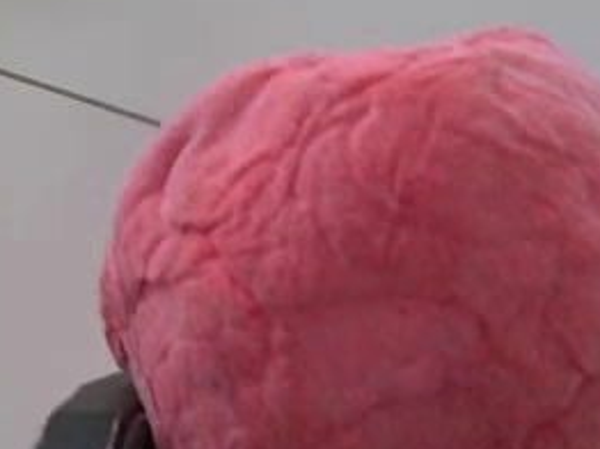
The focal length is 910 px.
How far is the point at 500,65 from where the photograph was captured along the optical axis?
0.075 meters

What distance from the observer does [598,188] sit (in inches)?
2.78

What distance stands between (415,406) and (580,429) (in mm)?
13

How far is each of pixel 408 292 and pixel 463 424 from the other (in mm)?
11

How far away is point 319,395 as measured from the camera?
2.64 inches

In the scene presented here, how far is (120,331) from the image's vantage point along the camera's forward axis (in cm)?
8.0

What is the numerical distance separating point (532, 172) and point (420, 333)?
0.59 inches

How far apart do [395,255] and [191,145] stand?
0.070 ft

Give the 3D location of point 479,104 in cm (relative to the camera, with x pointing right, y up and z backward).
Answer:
(1.4, 0.9, -7.1)

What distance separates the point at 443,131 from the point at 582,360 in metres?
0.020

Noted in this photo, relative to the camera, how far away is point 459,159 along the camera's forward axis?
0.228 ft

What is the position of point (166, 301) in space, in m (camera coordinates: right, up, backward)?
(-0.011, -0.006, -0.075)

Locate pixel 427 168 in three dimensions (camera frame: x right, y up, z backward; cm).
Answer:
(1.0, 0.4, -6.9)

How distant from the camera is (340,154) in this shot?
71 mm

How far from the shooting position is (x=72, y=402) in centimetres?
7.8

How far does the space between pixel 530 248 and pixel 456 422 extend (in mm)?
14

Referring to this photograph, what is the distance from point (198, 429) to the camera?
7.1 cm

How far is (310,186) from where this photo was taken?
71 mm
